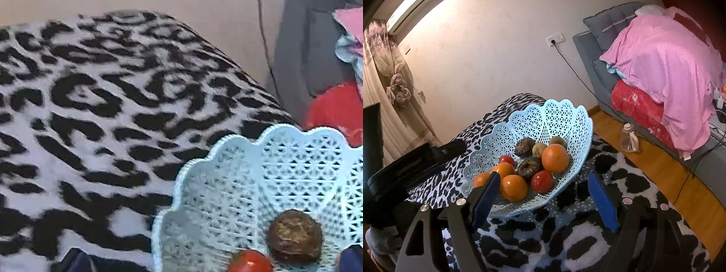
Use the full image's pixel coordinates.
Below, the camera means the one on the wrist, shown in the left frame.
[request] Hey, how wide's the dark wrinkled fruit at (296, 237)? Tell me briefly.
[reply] Close to 3.8cm.
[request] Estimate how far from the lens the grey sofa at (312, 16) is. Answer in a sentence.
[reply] The grey sofa at (312, 16) sits about 122.1cm away.
